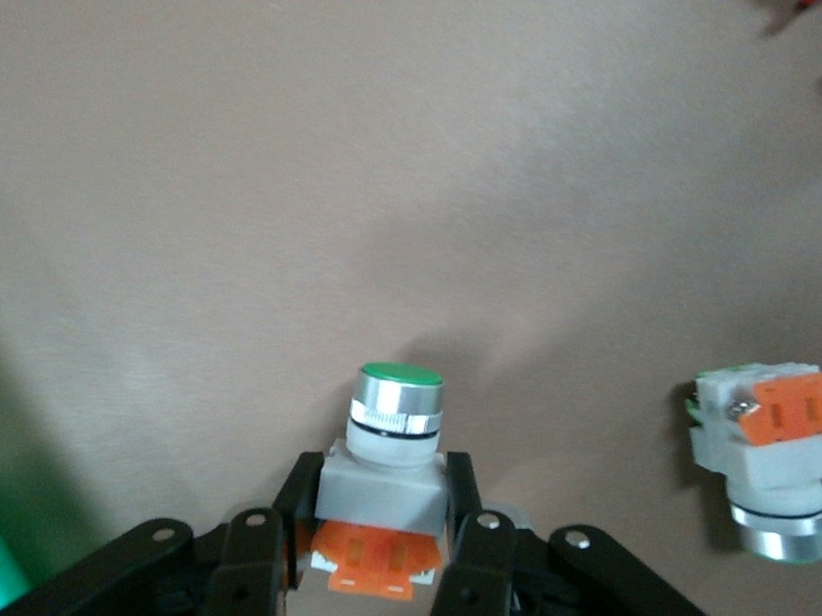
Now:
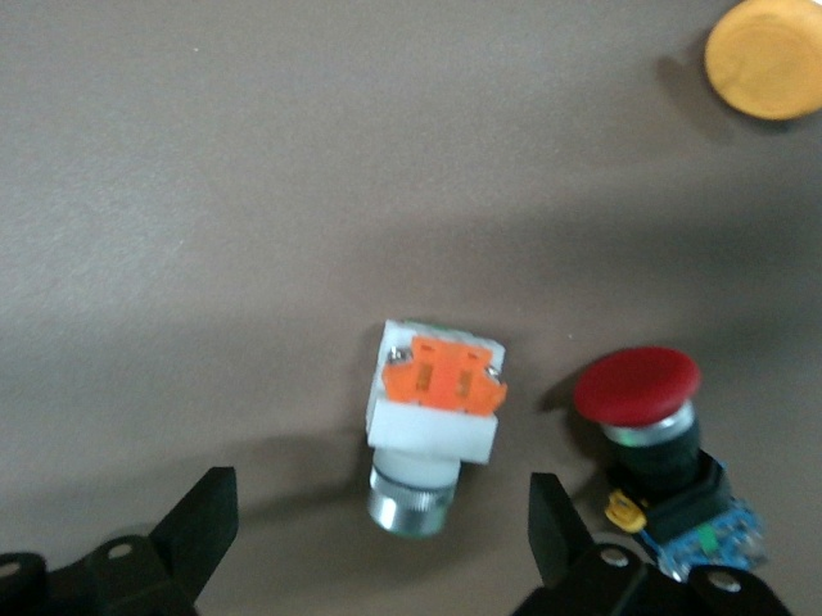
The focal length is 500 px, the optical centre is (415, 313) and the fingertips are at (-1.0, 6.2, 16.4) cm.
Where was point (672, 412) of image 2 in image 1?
out of view
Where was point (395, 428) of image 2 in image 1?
[769, 468]
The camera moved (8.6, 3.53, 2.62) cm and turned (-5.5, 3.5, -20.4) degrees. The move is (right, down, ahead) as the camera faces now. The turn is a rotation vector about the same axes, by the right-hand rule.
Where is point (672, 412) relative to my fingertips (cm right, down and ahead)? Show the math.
Match in image 1: out of view, so can't triangulate
Estimated depth ~ 14.7 cm
Right of the camera = (x - centre x) * depth / focal length = (672 - 415) * 14.7 / 500 = 7.6 cm
Down from the camera = (y - centre y) * depth / focal length = (412 - 313) * 14.7 / 500 = 2.9 cm
From the fingertips = (right, down, depth) - fingertips = (7.6, 2.9, 14.7) - (-1.0, 6.2, 16.4) = (8.6, -3.3, -1.7) cm
Between the fingers? no
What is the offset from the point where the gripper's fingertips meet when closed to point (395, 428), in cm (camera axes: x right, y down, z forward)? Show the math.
Match in image 1: (769, 468)
Lens distortion: small
With the camera's turn undone = (769, 468) rotated by (5.5, -3.5, 20.4) degrees = (653, 513)
Disparity in x = 653 - 395 = 258 px
Pixels from centre = 653 - 415 = 238 px
Depth = (focal length * move right - pixels from centre * move ahead) / disparity = (500 * 8.6 - 238 * 2.62) / 258 = (4300 - 623.56) / 258 = 3676.44 / 258 = 14.2 cm
Right of the camera = (x - centre x) * depth / focal length = (395 - 415) * 14.2 / 500 = -0.6 cm
Down from the camera = (y - centre y) * depth / focal length = (428 - 313) * 14.2 / 500 = 3.3 cm
From the fingertips = (right, down, depth) - fingertips = (-0.6, 3.3, 14.2) - (-1.0, 6.2, 16.4) = (0.4, -2.9, -2.2) cm
Between the fingers? no
